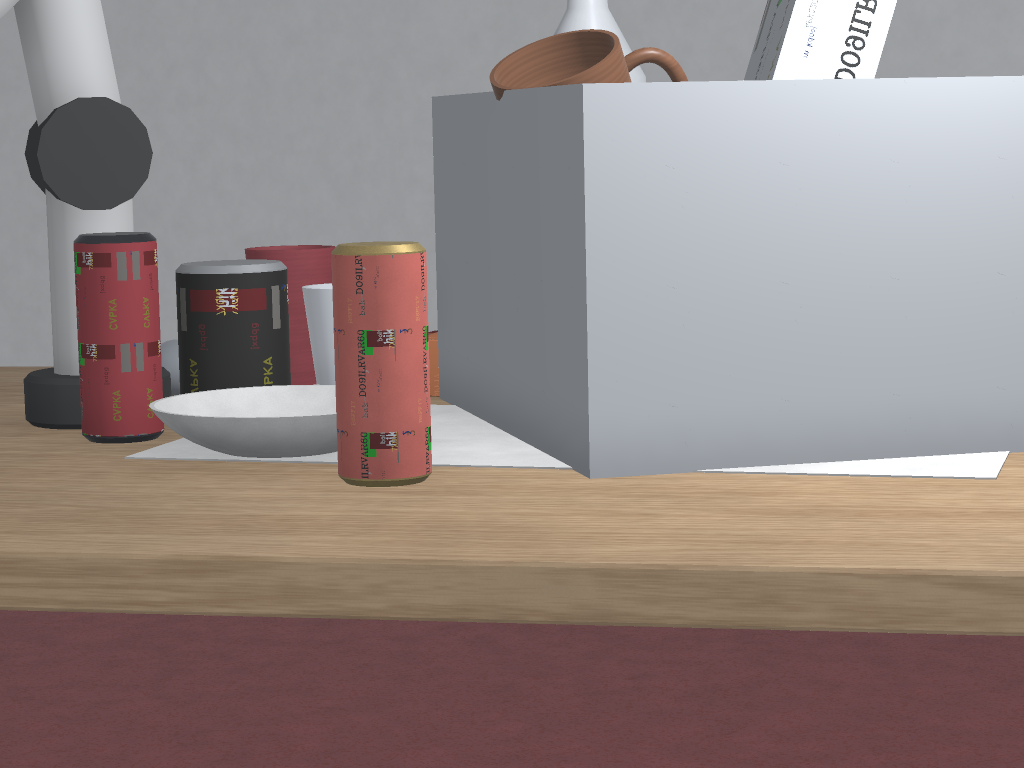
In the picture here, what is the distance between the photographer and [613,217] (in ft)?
4.037

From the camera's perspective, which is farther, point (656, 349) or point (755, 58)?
point (755, 58)

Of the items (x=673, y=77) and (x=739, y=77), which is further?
(x=739, y=77)

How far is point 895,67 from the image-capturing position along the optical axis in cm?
513.8

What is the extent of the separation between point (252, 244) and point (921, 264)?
494.7cm

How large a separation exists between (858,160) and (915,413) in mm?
151

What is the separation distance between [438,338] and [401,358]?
0.402m

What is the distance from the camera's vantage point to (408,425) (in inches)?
48.32

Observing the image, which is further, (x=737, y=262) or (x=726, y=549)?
(x=737, y=262)

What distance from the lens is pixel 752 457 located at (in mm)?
1266

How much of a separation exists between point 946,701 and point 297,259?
72.84 inches

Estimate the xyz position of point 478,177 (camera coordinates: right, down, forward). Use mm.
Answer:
(-22, -137, 1472)

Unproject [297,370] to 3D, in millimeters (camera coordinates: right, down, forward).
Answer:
(-160, -10, 1655)

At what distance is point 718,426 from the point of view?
125.9cm

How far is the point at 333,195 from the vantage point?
596.9 cm

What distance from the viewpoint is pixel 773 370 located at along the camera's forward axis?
49.73 inches

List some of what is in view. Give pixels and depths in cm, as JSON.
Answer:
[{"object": "can", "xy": [118, 336], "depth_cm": 141.6}]

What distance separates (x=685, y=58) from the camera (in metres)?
5.403
